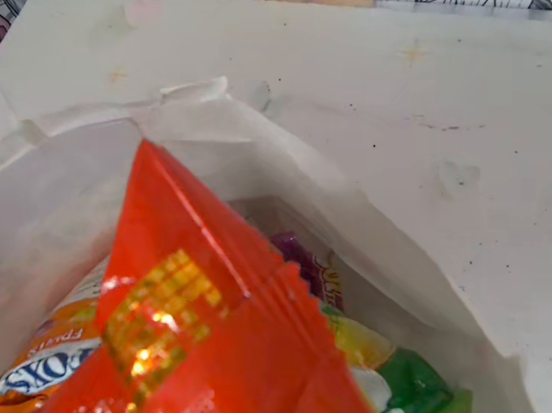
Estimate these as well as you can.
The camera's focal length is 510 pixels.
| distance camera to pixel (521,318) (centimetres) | 38.3 |
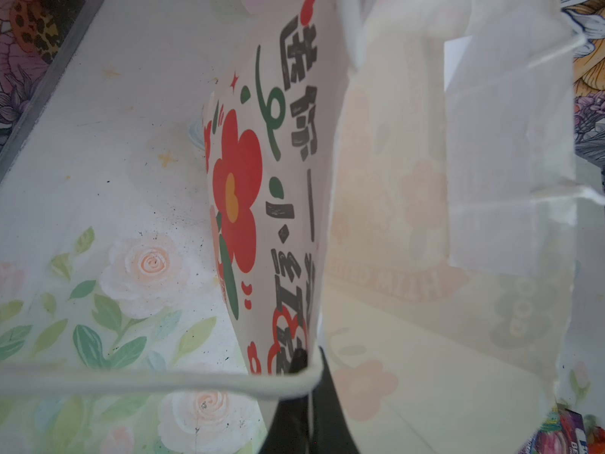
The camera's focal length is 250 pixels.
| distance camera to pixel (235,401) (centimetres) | 33.3 |
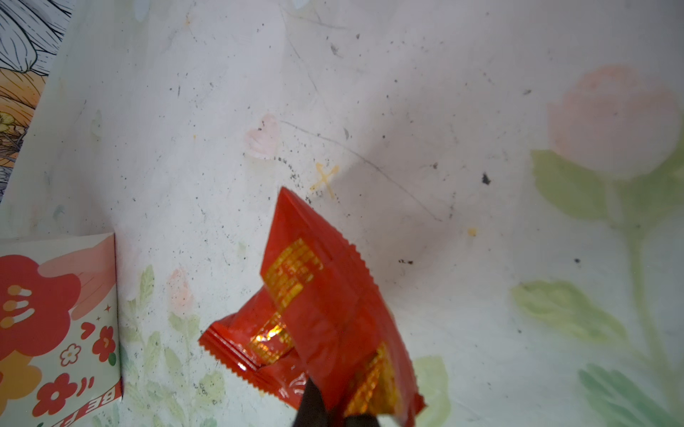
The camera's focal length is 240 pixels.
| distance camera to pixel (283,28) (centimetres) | 17.9 |
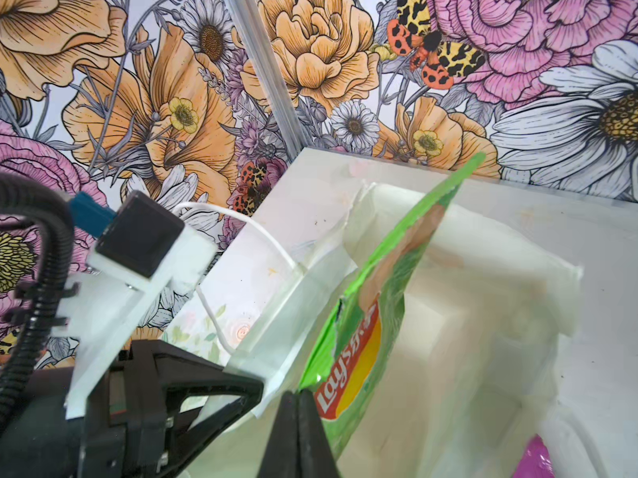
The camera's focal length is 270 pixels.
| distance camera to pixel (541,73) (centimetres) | 40.2 |
